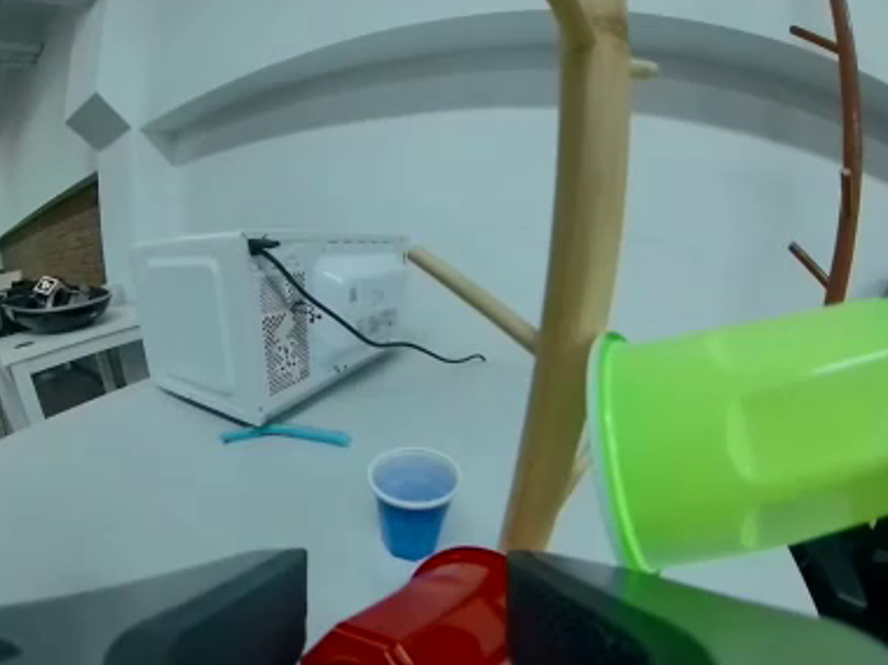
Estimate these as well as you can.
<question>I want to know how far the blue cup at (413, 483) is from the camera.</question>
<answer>around 29.4cm</answer>
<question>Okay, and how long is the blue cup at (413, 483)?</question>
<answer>around 8.7cm</answer>
